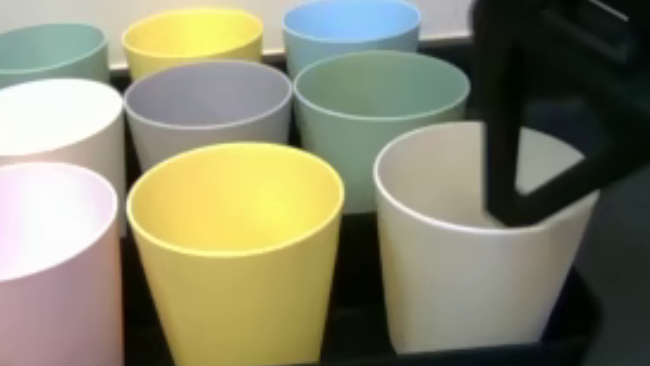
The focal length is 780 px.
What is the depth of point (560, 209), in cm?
22.3
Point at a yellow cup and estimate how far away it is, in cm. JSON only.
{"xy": [235, 206], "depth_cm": 29.7}
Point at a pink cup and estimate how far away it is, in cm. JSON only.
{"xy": [8, 238], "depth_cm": 28.5}
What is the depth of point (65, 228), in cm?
28.7
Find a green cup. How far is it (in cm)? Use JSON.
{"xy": [378, 94], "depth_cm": 37.9}
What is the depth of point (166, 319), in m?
0.27
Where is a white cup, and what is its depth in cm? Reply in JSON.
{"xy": [474, 273], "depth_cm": 25.3}
